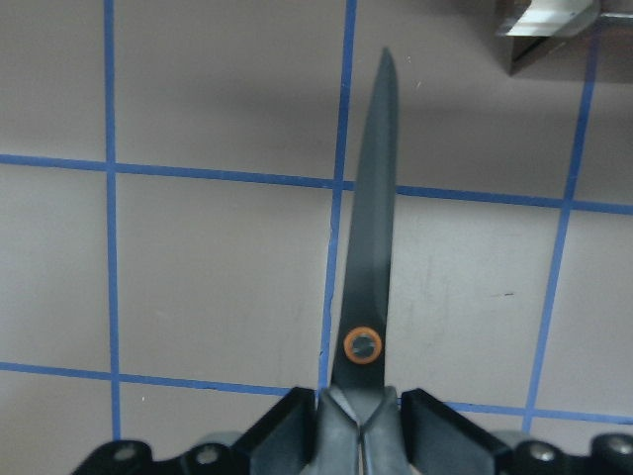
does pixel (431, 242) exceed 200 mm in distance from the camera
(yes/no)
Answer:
yes
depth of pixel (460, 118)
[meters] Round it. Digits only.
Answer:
0.46
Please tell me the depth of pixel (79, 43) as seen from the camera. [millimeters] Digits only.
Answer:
459
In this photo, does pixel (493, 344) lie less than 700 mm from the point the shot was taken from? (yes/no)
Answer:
yes
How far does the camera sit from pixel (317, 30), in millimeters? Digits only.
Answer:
450
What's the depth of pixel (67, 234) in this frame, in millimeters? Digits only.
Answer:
498
